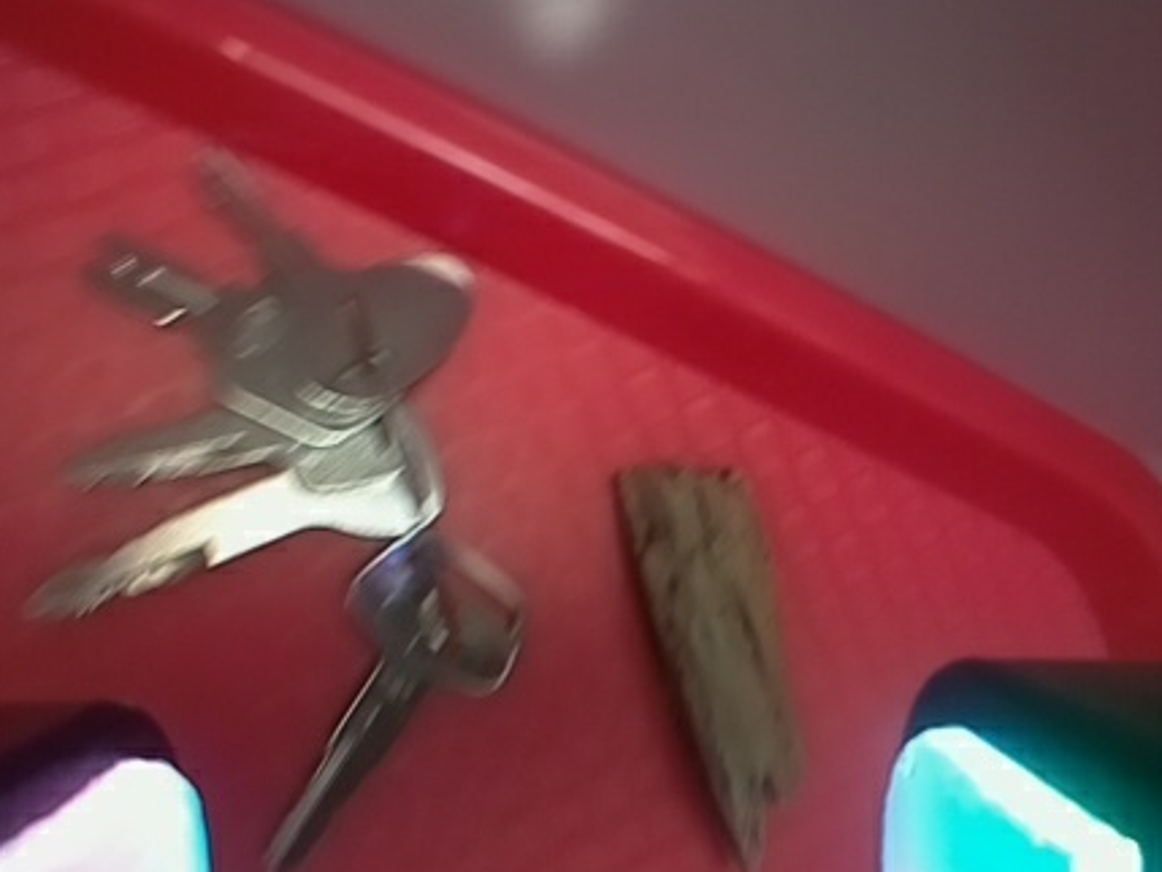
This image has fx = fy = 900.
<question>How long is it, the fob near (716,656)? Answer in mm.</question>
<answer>About 62 mm.</answer>
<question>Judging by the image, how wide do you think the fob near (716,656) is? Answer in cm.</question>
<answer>Something like 2.1 cm.</answer>
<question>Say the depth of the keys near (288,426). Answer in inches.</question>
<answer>Its depth is about 5.8 in.</answer>
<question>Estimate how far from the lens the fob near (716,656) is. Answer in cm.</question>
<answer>I'd say 14.7 cm.</answer>
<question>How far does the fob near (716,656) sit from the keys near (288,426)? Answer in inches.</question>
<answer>Roughly 3.2 in in a straight line.</answer>
